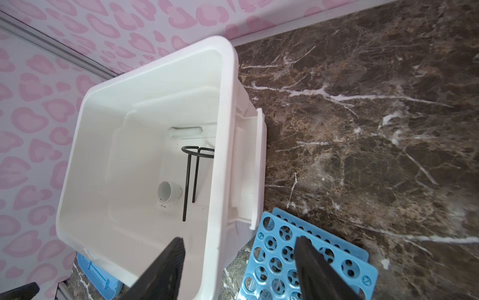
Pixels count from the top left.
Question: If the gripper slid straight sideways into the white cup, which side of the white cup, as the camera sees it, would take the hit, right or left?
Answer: Right.

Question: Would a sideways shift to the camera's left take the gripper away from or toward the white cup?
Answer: Toward.

